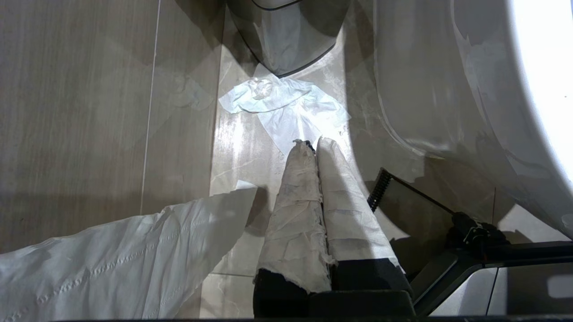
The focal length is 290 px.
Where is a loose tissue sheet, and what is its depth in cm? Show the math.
Position in the image: (287, 105)
Edges: (267, 132), (305, 82)
Size in pixels = √((305 − 267)² + (132 − 82)²) = 63 px
Real size ≈ 13.3 cm
Distance = focal length × real size ÷ size in pixels = 290 × 13.3 ÷ 63 = 61.2 cm
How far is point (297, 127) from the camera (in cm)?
61.9
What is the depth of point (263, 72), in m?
0.609
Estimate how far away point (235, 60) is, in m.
0.632
